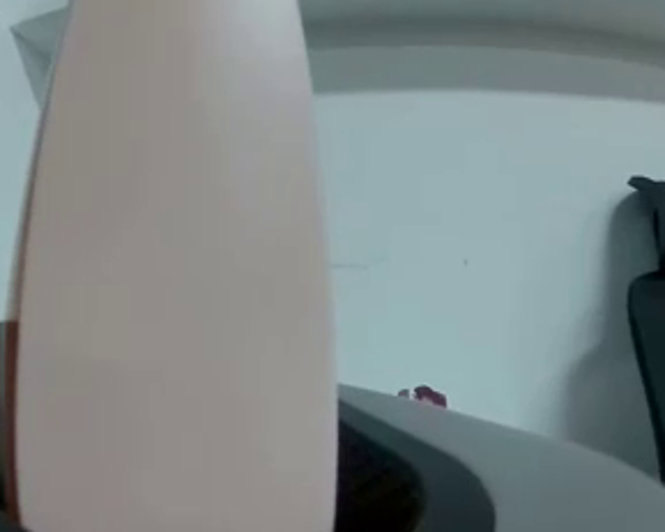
how far pixel (454, 104) from pixel (410, 224)
A. 47.4 cm
B. 10.9 cm
C. 22.7 cm
D. 5.2 cm
C. 22.7 cm

Length of the straight line joining pixel (495, 107) and pixel (442, 21)?
A. 19.1 cm
B. 6.0 cm
C. 3.4 cm
D. 10.7 cm
A. 19.1 cm

How far is pixel (5, 58) from where the picture was taken?
A. 23.0 cm
B. 9.3 cm
C. 36.0 cm
D. 14.6 cm
C. 36.0 cm

Between pixel (362, 268) and pixel (5, 58), how far is it?
A. 46.1 cm
B. 72.8 cm
B. 72.8 cm

